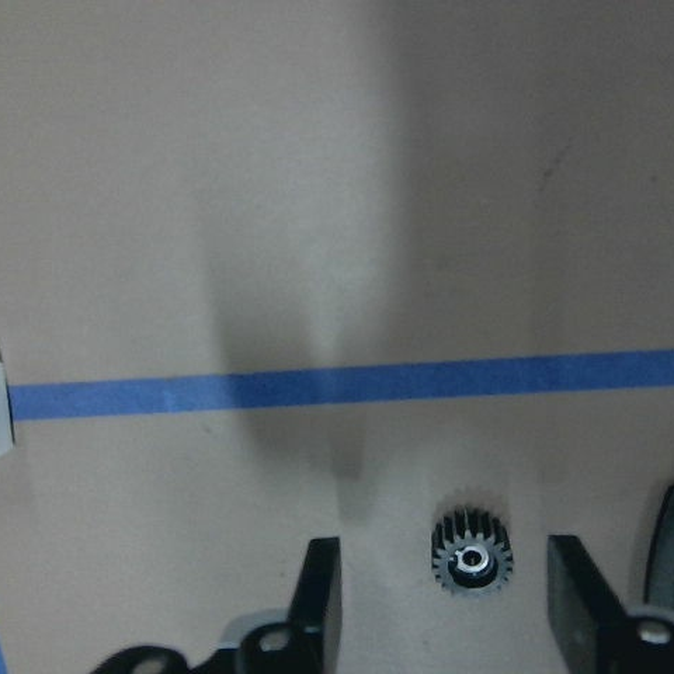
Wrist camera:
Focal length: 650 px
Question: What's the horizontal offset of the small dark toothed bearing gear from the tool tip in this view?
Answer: Right by 0.008 m

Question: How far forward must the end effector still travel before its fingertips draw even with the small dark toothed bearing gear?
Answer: 0.013 m

